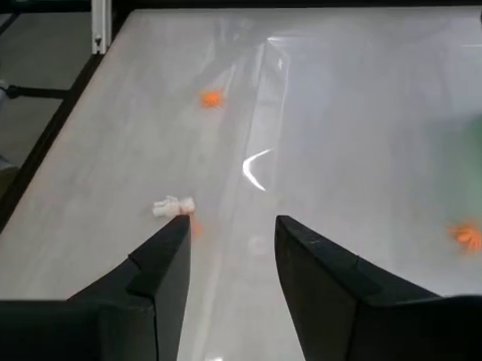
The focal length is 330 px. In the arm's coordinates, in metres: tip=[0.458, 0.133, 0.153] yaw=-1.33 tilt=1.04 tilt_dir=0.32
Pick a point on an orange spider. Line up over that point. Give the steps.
Orange spider: at (466, 232)
Spot straight below the gripper: (254, 339)
Gap right in the picture ≈ 0.166 m
Gap up in the picture ≈ 0.069 m
Picture right, in the arm's axes = (cos(yaw), sin(yaw)) = (cos(-1.33), sin(-1.33)) = (0.238, -0.971)
Picture up, in the arm's axes = (-sin(yaw), cos(yaw)) = (0.971, 0.238)
Move = gap right * picture right + gap up * picture up = 0.166 * (0.238, -0.971) + 0.069 * (0.971, 0.238) = (0.107, -0.145) m
Target = tip + move = (0.458, 0.133) + (0.107, -0.145) = (0.565, -0.012) m
Length of the move = sqrt(0.107^2 + (-0.145)^2) = 0.180 m
Lined up before the move (within 0.02 m)? 0.180 >= 0.02, so no
